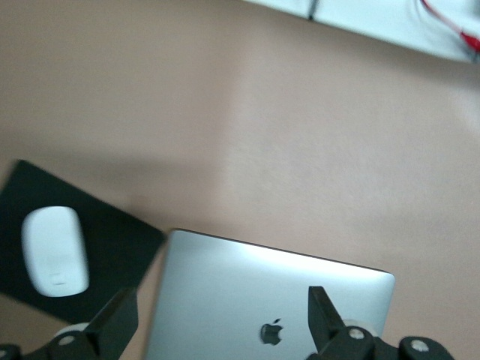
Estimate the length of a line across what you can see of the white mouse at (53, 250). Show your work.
Physical size: about 11.0 cm
Opposite edges: (46, 207), (61, 296)
Size in the image = sqrt((61 - 46)^2 + (296 - 207)^2) = 90 px
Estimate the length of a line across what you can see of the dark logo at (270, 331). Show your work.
Physical size: about 2.6 cm
Opposite edges: (260, 329), (279, 333)
Size in the image = sqrt((279 - 260)^2 + (333 - 329)^2) = 19 px
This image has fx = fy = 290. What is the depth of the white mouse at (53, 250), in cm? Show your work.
Depth = focal length * physical size / size in the image = 290 * 11.0 / 90 = 35.4 cm
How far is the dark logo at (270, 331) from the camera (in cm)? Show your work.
Depth = focal length * physical size / size in the image = 290 * 2.6 / 19 = 39.7 cm
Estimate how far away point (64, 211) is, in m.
0.35
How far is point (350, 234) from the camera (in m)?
0.39
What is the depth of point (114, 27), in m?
0.35
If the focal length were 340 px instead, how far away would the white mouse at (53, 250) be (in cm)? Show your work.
Depth = focal length * physical size / size in the image = 340 * 11.0 / 90 = 41.6 cm
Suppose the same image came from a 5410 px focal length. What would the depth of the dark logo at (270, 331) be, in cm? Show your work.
Depth = focal length * physical size / size in the image = 5410 * 2.6 / 19 = 740.3 cm
